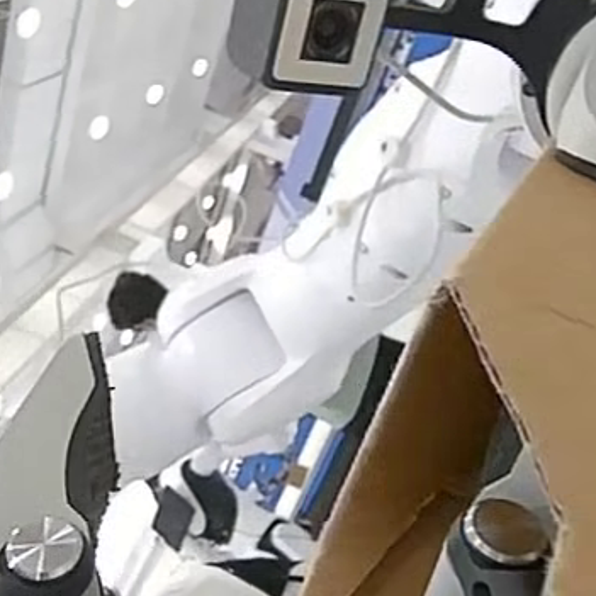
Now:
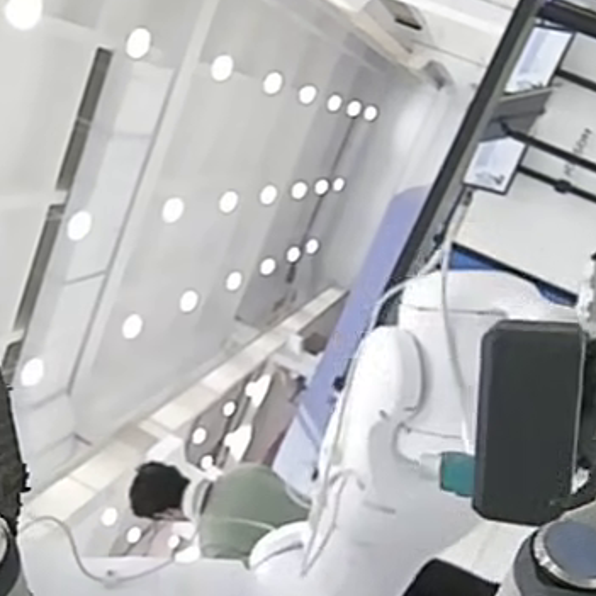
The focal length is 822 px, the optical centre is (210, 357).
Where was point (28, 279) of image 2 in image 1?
out of view
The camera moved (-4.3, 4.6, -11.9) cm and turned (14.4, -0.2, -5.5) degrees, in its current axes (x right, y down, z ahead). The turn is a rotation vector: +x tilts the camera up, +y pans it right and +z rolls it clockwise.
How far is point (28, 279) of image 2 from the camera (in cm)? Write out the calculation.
Match in image 1: out of view, so can't triangulate
Depth by eye ~ 512.3 cm
